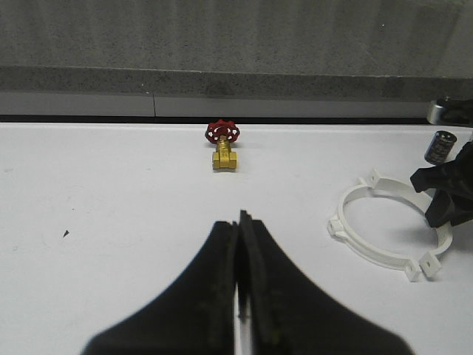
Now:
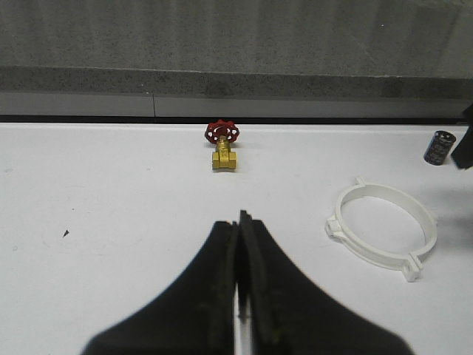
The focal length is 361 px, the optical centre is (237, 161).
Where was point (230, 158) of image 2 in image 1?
[230, 158]
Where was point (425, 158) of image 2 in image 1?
[426, 158]
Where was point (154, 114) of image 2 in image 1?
[155, 114]
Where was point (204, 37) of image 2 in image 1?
[204, 37]
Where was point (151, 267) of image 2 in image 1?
[152, 267]
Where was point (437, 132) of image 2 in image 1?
[437, 132]
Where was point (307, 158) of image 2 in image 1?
[308, 158]
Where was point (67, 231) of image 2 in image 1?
[67, 232]
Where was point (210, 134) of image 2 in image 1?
[210, 134]
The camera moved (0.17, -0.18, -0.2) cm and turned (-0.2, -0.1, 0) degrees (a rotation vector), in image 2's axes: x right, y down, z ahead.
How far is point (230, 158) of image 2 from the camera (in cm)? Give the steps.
Same point in image 1: (230, 158)
Lens distortion: small
Without the rotation = (230, 158) rotated by (0.2, 0.1, 0) degrees = (231, 157)
Disparity in x = 231 - 230 = 1 px, too small to triangulate
Depth ≈ 50.9 cm
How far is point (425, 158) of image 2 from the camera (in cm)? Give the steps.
Same point in image 1: (426, 158)
Lens distortion: small
Without the rotation = (426, 158) rotated by (0.2, 0.1, 0) degrees = (427, 157)
Disparity in x = 427 - 425 = 2 px, too small to triangulate
Depth ≈ 56.4 cm
